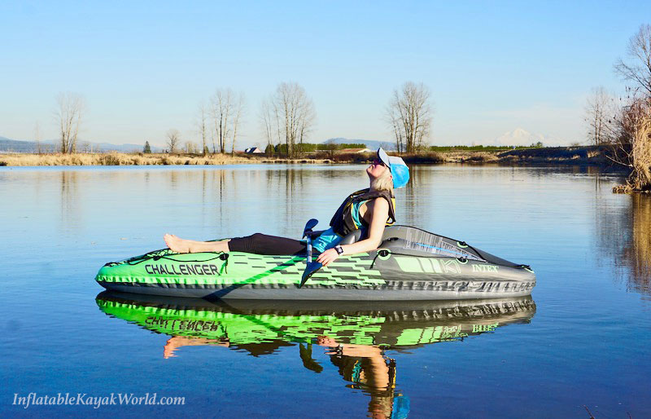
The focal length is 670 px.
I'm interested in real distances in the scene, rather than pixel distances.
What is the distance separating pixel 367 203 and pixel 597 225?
9.16 meters

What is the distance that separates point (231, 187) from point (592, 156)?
1849 inches

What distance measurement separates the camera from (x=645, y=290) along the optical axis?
8.37 m

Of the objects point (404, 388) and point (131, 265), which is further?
point (131, 265)

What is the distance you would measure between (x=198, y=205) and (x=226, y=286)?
39.0 feet

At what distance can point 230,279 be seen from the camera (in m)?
7.98

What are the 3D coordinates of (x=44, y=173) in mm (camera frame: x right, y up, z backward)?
(-17990, 2317, -42656)

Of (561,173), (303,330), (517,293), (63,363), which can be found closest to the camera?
(63,363)

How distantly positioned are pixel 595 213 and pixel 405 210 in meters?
4.96

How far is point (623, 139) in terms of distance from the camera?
30812 millimetres

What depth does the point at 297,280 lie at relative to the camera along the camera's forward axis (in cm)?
782

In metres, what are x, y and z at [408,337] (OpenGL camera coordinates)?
(0.81, -1.25, -6.53)

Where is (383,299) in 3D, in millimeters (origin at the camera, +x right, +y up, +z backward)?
(692, -1070, -7934)

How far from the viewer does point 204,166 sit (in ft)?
204

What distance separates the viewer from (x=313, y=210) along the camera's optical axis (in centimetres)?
1769

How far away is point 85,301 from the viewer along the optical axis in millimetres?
7922

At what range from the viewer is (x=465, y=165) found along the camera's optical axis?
6962cm

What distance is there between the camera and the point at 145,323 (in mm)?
7129

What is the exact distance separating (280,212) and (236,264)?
957 centimetres

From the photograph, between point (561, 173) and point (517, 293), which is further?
point (561, 173)

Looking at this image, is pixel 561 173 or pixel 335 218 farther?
pixel 561 173

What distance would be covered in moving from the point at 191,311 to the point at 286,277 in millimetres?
1154

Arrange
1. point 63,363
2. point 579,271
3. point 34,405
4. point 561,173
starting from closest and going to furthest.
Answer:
1. point 34,405
2. point 63,363
3. point 579,271
4. point 561,173
